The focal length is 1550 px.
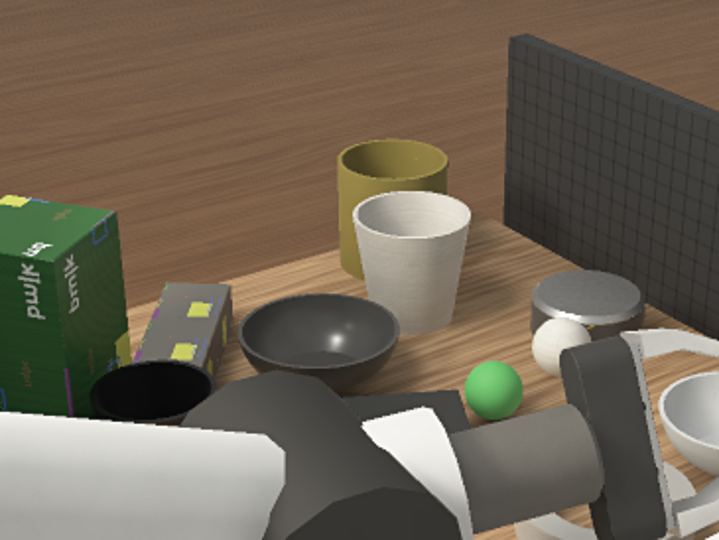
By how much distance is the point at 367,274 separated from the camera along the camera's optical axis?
115.8cm

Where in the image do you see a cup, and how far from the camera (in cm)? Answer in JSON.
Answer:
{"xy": [412, 263], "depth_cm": 112.7}

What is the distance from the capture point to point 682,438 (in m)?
0.958

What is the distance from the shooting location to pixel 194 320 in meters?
1.117

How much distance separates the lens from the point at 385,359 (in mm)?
1068

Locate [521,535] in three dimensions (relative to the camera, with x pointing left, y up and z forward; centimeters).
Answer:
(-9.6, -15.8, 91.9)

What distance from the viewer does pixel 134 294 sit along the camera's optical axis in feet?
8.636

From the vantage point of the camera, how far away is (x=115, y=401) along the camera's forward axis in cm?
91.0

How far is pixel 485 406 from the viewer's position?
40.62 inches

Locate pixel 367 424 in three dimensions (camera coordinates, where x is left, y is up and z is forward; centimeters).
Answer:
(-0.4, -7.4, 75.0)

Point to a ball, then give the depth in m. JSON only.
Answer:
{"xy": [493, 391], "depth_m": 1.028}

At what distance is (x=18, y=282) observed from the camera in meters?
0.853

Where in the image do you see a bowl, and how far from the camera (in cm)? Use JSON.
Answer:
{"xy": [320, 337], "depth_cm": 113.9}
